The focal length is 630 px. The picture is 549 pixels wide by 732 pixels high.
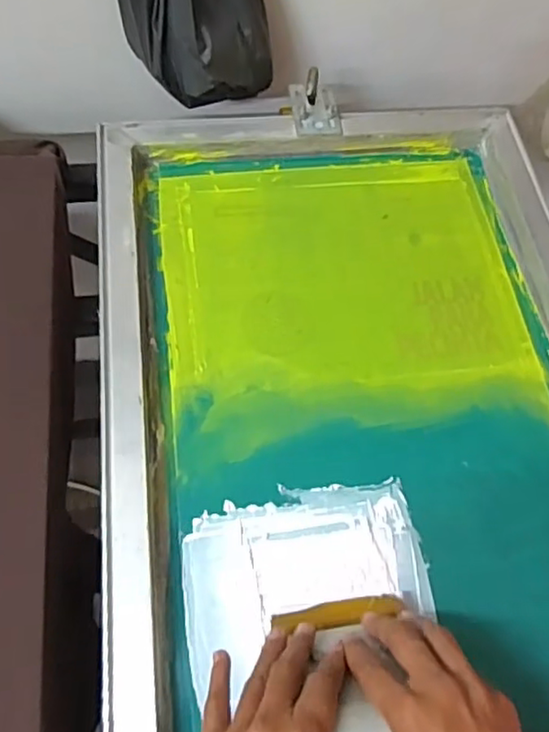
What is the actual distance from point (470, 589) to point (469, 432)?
134 mm

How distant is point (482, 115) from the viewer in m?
0.712

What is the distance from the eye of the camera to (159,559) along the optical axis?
50.0cm

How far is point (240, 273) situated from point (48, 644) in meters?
0.361

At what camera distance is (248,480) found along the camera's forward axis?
532 millimetres

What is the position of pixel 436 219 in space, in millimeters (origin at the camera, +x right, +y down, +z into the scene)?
(176, -159, 670)

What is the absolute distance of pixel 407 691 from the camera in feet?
1.156

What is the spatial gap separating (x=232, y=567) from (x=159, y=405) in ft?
0.497

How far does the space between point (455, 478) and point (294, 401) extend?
15.8 centimetres

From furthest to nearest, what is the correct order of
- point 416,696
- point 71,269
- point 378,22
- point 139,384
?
point 378,22, point 71,269, point 139,384, point 416,696

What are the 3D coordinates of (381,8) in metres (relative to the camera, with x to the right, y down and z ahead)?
(0.127, -0.426, 0.732)

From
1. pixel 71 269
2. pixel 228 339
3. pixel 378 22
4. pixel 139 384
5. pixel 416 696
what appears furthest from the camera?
pixel 378 22

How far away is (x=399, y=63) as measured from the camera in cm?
78.1

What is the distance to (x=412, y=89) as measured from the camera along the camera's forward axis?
0.805m

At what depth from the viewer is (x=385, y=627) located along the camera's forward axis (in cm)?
41.1

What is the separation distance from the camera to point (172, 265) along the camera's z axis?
62.2cm

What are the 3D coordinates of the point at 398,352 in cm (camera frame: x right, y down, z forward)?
(11.9, -1.2, 59.0)

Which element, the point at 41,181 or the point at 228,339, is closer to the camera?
the point at 228,339

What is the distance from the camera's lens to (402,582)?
501 mm

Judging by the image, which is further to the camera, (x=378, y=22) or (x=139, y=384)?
(x=378, y=22)

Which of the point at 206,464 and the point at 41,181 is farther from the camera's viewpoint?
the point at 41,181

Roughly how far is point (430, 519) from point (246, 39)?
1.664ft

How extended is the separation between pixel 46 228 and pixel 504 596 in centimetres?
54.6
